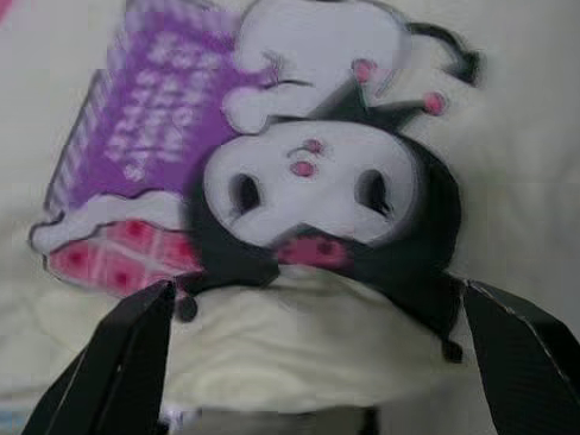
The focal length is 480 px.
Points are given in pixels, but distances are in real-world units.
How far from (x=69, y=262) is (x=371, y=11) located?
0.551 feet

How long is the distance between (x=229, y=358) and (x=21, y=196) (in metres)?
0.121

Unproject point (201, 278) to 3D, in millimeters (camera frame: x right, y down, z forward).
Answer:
(-37, 26, 201)

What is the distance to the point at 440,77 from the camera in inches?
7.48

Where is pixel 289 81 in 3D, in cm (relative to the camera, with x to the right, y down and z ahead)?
(0.0, -5.6, 19.9)

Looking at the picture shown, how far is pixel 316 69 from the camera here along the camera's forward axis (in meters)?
0.197

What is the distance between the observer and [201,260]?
7.90 inches

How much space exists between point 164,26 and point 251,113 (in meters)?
0.056

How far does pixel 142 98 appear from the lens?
20.8 centimetres

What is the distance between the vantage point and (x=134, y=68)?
210 mm

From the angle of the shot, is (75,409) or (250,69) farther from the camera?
(250,69)

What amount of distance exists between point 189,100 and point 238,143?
30 millimetres

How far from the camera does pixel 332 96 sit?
0.194 meters

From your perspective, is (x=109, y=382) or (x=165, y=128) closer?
(x=109, y=382)

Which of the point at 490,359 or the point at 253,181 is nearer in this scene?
the point at 490,359

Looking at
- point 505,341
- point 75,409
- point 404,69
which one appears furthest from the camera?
point 404,69

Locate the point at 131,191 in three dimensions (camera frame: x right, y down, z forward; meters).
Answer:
(-0.069, -0.011, 0.207)

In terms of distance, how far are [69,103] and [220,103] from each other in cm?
7.0

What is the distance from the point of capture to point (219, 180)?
199mm

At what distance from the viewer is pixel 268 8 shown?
20.4 cm

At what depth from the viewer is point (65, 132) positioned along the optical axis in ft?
0.700

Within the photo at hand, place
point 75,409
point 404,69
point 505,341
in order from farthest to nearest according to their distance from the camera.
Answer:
point 404,69, point 505,341, point 75,409

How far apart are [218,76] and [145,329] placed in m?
0.142
